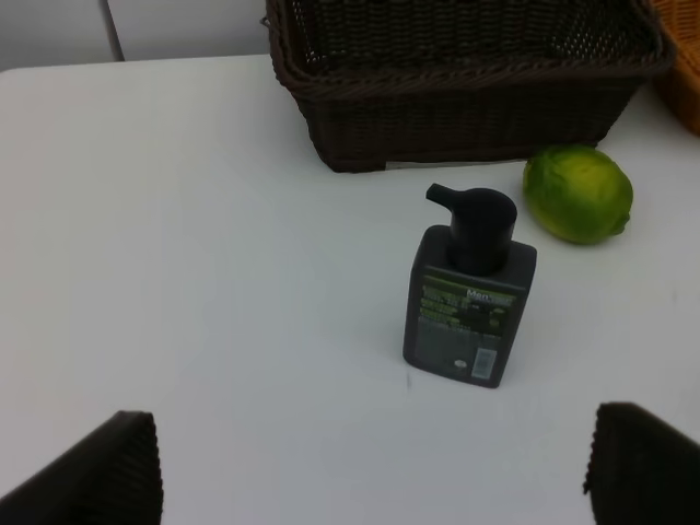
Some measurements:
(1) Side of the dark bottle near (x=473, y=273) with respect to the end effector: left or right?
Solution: right
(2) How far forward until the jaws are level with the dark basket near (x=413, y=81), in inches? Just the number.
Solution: 14.5
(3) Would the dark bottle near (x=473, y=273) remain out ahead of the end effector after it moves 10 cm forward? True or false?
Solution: true
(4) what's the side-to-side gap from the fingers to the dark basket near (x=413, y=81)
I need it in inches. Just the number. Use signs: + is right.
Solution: 1.5
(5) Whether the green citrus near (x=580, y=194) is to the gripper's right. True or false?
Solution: true
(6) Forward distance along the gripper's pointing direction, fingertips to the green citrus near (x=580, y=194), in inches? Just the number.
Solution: 13.4
